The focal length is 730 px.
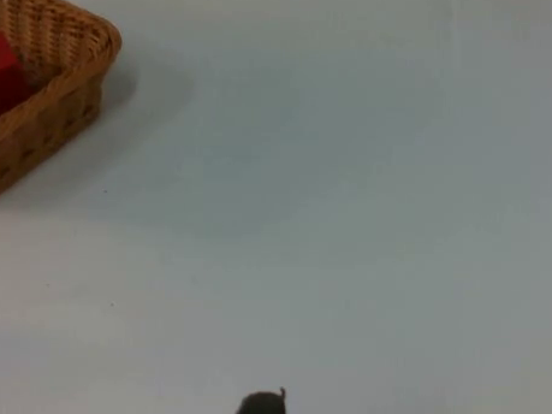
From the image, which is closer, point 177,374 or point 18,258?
point 177,374

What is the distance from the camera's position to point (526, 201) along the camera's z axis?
1.706 feet

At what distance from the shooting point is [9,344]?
46.6 cm

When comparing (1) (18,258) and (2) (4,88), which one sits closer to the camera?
(1) (18,258)

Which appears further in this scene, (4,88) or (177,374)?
(4,88)

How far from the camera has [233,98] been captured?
2.030ft

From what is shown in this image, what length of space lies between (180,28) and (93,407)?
0.384m

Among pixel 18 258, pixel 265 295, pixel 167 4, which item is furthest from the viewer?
pixel 167 4

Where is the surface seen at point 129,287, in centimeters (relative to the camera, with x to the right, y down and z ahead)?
(-9.7, 5.3, 49.1)

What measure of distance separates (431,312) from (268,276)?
0.359 ft

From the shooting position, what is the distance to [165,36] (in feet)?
2.245

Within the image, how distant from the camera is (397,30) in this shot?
67.1 centimetres

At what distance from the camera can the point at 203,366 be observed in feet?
1.458

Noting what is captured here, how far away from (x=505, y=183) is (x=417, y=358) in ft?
0.547

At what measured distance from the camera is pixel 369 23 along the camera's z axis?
26.81 inches

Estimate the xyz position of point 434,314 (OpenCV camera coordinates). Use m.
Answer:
(0.101, 0.068, 0.459)

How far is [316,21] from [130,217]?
10.87 inches

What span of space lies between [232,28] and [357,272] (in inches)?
11.98

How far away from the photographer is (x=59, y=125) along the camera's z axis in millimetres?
567

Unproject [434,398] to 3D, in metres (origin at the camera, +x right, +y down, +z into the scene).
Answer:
(0.092, 0.112, 0.419)

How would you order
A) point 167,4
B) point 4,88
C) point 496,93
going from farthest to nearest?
point 167,4 → point 496,93 → point 4,88

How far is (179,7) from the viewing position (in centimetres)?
71.5

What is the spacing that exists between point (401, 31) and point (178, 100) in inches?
8.35
